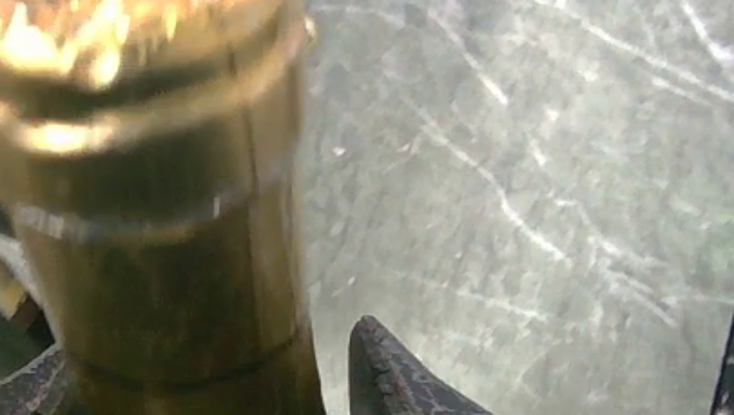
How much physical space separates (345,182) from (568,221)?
0.383 ft

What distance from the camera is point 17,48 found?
0.195ft

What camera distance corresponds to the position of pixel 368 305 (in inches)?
15.30

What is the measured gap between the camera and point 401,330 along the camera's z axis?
38.2cm

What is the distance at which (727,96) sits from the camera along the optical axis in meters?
0.459

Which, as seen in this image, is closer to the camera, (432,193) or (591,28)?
(432,193)

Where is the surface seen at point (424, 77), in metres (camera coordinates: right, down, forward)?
(0.032, -0.075, 0.464)

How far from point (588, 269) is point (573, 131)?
84 millimetres

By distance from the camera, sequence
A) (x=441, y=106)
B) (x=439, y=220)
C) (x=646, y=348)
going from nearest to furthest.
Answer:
(x=646, y=348)
(x=439, y=220)
(x=441, y=106)

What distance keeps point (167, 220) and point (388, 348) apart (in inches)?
2.39

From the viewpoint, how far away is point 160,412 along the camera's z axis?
3.55 inches

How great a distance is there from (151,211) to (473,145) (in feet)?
1.245

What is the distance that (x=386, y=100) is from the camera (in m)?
0.454

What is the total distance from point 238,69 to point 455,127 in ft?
1.262

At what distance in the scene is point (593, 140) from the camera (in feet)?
1.451

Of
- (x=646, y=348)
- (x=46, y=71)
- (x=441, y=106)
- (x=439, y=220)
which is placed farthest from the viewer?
(x=441, y=106)

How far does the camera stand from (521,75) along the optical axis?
1.525 feet

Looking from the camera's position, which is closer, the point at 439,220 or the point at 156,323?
the point at 156,323

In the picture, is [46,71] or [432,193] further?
[432,193]

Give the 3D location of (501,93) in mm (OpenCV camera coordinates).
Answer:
(74, -64, 458)

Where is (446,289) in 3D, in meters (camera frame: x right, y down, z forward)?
(0.038, 0.041, 0.394)

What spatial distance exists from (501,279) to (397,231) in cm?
5.7

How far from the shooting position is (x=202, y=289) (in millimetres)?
78
